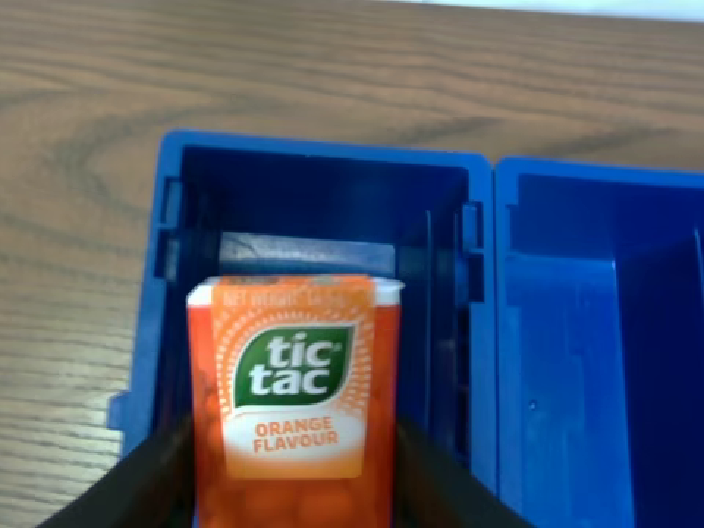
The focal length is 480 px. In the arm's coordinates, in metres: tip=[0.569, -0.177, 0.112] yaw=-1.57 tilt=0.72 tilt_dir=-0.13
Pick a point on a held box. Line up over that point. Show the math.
Held box: pixel (294, 373)
Spot straight below the gripper: (284, 441)
Error right in the image ≈ 0.001 m
Error up in the image ≈ 0.013 m
Image right, in the arm's axes = (cos(yaw), sin(yaw)) = (cos(-1.57), sin(-1.57)) = (0.001, -1.000)
Image up, in the arm's axes = (-sin(yaw), cos(yaw)) = (1.000, 0.001)
Move = error right * image right + error up * image up = 0.001 * (0.001, -1.000) + 0.013 * (1.000, 0.001) = (0.013, -0.001) m
New position = tip + move = (0.569, -0.177) + (0.013, -0.001) = (0.582, -0.178) m
Distance to move = sqrt(0.013^2 + (-0.001)^2) = 0.013 m
Lined up before moving (within 0.02 m)? 0.013 < 0.02, so yes
